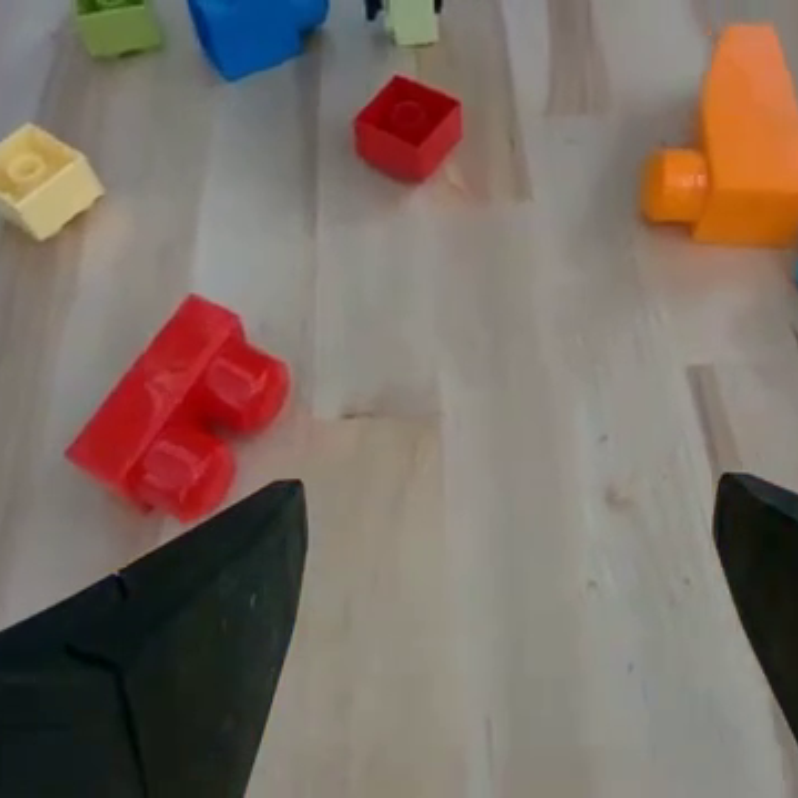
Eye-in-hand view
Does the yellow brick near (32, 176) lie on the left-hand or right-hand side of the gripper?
left
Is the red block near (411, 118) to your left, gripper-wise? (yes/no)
Yes
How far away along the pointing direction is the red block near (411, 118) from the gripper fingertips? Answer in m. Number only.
0.213
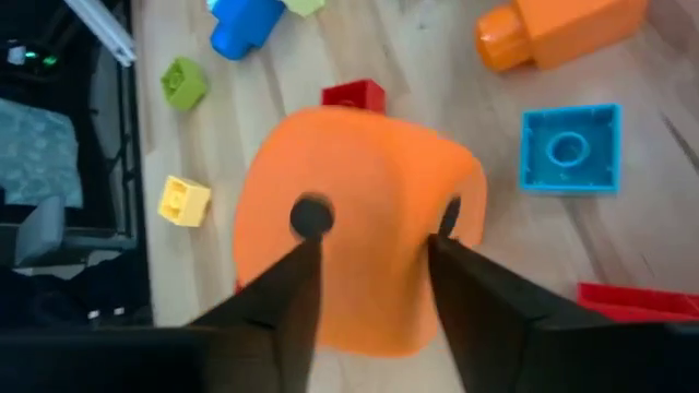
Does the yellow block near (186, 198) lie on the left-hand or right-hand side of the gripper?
left
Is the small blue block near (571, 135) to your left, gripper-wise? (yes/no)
No
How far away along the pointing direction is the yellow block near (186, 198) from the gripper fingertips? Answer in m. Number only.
0.152
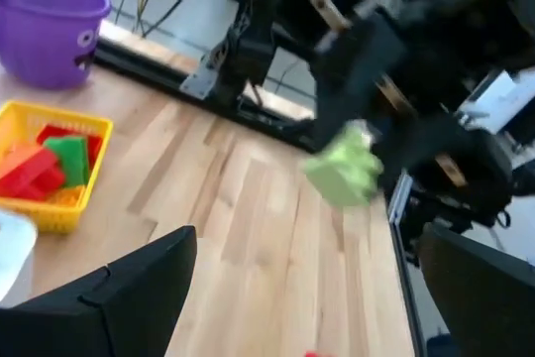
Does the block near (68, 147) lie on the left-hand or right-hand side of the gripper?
left
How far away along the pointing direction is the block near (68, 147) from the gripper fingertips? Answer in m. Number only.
0.246
